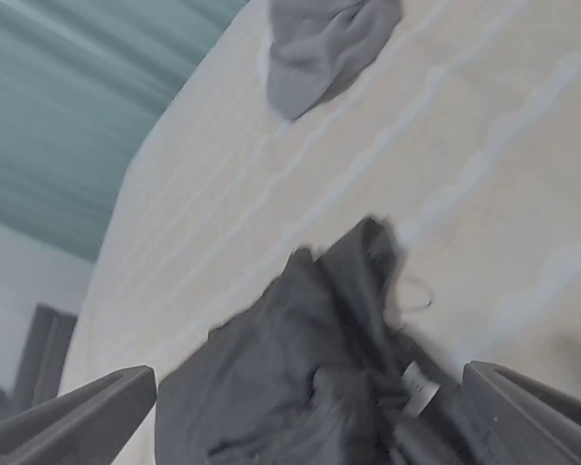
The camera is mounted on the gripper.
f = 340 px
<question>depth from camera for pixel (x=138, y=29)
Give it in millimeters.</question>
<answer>1291</answer>
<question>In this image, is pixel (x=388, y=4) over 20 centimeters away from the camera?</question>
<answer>Yes.</answer>
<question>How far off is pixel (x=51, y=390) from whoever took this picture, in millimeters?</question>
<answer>1831</answer>
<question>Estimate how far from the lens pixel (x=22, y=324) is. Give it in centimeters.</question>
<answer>200.1</answer>
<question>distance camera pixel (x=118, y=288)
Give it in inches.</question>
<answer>27.5</answer>
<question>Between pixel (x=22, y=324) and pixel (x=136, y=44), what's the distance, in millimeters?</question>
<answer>2033</answer>
